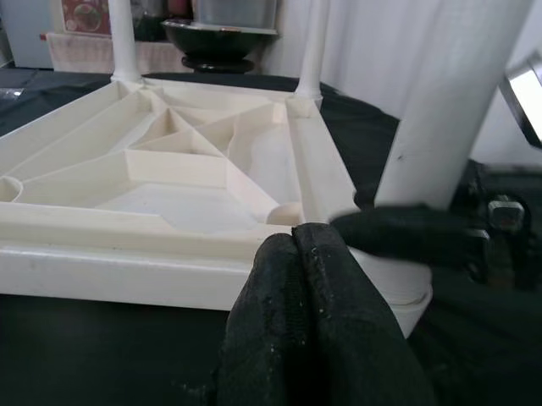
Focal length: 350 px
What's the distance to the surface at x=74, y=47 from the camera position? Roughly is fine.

103 centimeters

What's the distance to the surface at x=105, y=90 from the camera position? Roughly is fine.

45 centimeters

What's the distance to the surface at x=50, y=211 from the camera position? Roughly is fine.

19 centimeters

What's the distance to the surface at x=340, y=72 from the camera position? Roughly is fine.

77 centimeters

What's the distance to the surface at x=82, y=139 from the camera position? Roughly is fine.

32 centimeters

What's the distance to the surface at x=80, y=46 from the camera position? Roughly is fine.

103 centimeters

